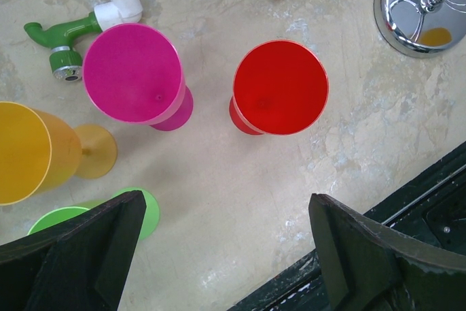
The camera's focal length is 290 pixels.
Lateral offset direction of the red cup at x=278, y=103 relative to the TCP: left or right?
right
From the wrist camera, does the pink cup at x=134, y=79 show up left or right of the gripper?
left
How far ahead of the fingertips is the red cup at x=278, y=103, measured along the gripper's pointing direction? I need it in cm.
19.0
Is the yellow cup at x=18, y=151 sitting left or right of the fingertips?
left
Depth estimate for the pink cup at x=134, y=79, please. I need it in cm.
31.1
